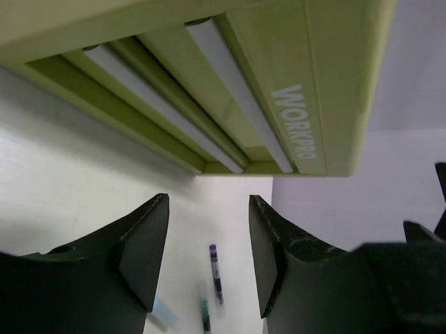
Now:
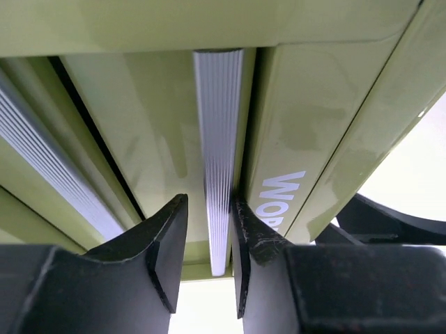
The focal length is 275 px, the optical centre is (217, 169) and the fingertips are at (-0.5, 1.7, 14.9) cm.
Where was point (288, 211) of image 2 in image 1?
[310, 116]
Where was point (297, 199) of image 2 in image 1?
[310, 106]
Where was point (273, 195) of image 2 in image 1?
[288, 104]
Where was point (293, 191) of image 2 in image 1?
[301, 99]
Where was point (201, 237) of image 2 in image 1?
[256, 143]
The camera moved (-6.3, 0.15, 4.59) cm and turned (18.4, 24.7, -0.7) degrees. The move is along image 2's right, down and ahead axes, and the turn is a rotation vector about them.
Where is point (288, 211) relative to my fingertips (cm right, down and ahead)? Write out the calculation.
Same point in image 1: (310, 116)
Lens distortion: small
Corrected for the turn = (310, 116) rotated by (-18.4, -24.7, 0.7) degrees = (187, 207)
Disparity in x = 187 - 288 = -101 px
Pixels from centre = 187 - 217 = -30 px
Depth = (focal length * move right - pixels from centre * move ahead) / disparity = (275 * (-6.3) - (-30) * 4.59) / (-101) = (-1732.5 - (-137.7)) / (-101) = -1594.8 / (-101) = 15.8 cm
Right of the camera = (x - centre x) * depth / focal length = (288 - 217) * 15.8 / 275 = 4.1 cm
Down from the camera = (y - centre y) * depth / focal length = (211 - 169) * 15.8 / 275 = 2.4 cm
From the fingertips = (right, down, depth) - fingertips = (4.1, 2.4, 15.8) - (-0.5, 1.7, 14.9) = (4.6, 0.7, 0.9) cm
Between the fingers? maybe
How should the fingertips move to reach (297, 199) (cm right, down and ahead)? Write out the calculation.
Same point in image 1: (310, 106)
Lens distortion: small
Corrected for the turn = (310, 106) rotated by (-18.4, -24.7, 0.7) degrees = (187, 198)
Disparity in x = 187 - 297 = -110 px
Pixels from centre = 187 - 217 = -30 px
Depth = (focal length * move right - pixels from centre * move ahead) / disparity = (275 * (-6.3) - (-30) * 4.59) / (-110) = (-1732.5 - (-137.7)) / (-110) = -1594.8 / (-110) = 14.5 cm
Right of the camera = (x - centre x) * depth / focal length = (297 - 217) * 14.5 / 275 = 4.2 cm
Down from the camera = (y - centre y) * depth / focal length = (199 - 169) * 14.5 / 275 = 1.6 cm
From the fingertips = (right, down, depth) - fingertips = (4.2, 1.6, 14.5) - (-0.5, 1.7, 14.9) = (4.7, -0.1, -0.4) cm
Between the fingers? maybe
